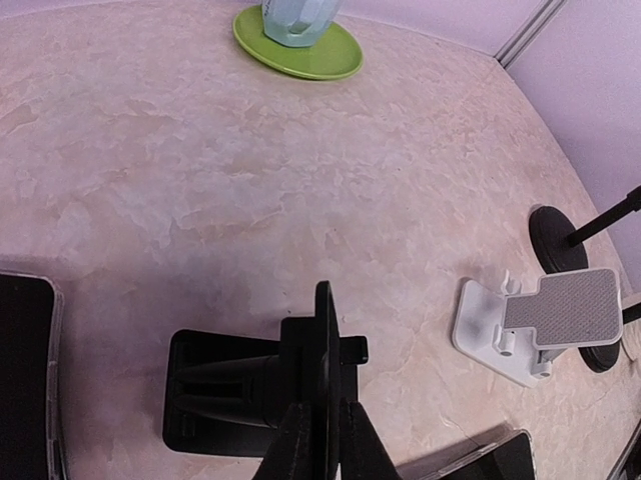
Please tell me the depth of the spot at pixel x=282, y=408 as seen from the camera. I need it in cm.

10.3

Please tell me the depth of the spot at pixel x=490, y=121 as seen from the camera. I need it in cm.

45.3

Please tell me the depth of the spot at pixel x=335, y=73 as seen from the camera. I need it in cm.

34.6

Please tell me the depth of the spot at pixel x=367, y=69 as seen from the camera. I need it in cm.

38.9

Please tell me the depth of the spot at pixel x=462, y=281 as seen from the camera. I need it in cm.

28.9

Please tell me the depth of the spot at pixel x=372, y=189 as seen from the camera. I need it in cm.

29.8

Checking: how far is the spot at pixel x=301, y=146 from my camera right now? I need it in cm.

29.2

